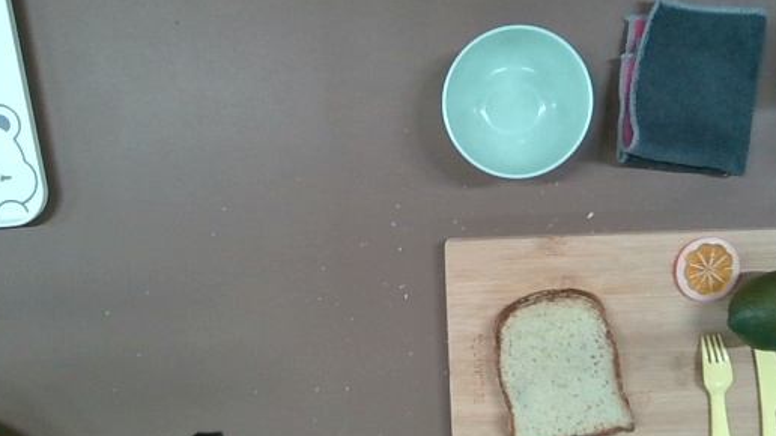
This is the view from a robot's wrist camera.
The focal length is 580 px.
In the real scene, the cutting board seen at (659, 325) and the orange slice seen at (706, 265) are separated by 7 centimeters, point to point.
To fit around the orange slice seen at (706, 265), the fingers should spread 6 centimeters.
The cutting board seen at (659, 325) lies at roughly 52 centimeters from the camera.
